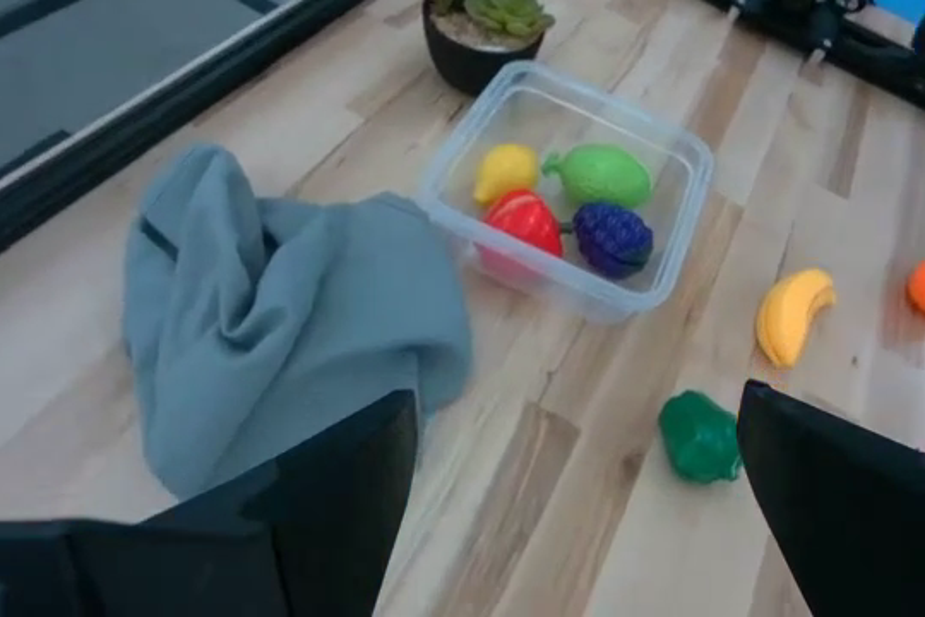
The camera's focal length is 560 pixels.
Pushing the lemon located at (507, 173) away from the banana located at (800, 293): left or right, camera view?
Answer:
Left.
Looking at the front of a transparency of this image, is the banana on the right or left of the lemon?
Answer:
Right.
Suppose the image is rotated 180 degrees. Which of the lemon or the banana would end up nearer the bottom edge?
Answer:
The lemon.
